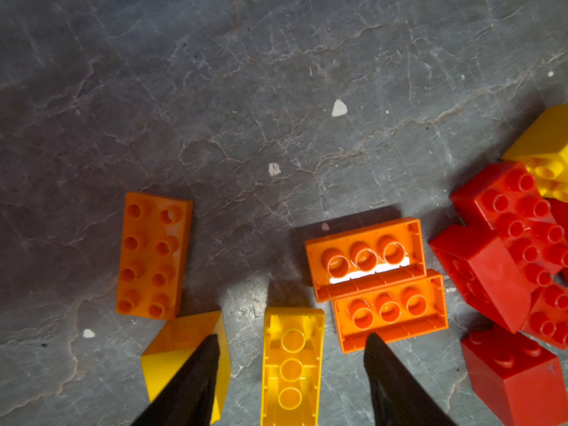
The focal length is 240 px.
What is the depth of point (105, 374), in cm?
14.7
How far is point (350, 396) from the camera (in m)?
0.158
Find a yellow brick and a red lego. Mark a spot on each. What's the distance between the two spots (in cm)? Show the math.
Yellow brick: pixel (293, 326), depth: about 12.7 cm
Red lego: pixel (515, 370), depth: about 12.9 cm
Gap in the image plane: about 12.2 cm
Depth gap = 12.9 - 12.7 = 0.2 cm
Straight-line distance = sqrt(gap in the image plane^2 + depth gap^2) = sqrt(12.2^2 + 0.2^2) = 12.2 cm
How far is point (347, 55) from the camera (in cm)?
13.2
